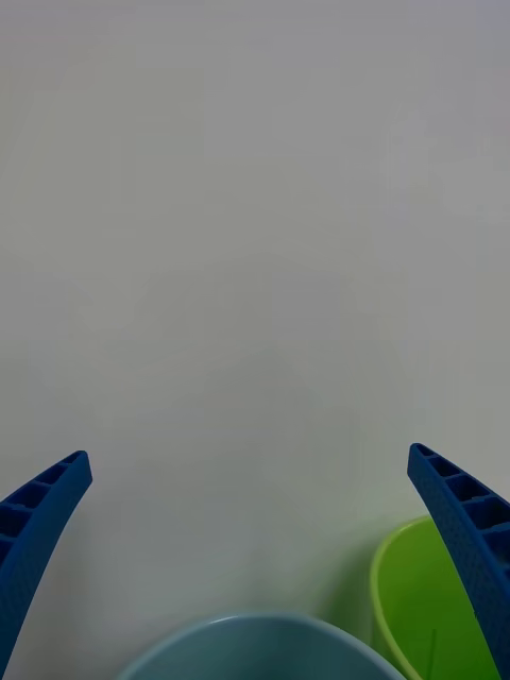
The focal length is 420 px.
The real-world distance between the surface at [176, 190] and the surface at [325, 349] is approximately 123 mm.
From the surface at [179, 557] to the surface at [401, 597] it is 181 mm.
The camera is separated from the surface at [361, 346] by 263 mm.
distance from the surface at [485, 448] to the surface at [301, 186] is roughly 253 mm
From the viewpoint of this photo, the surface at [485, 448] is 332 mm away.
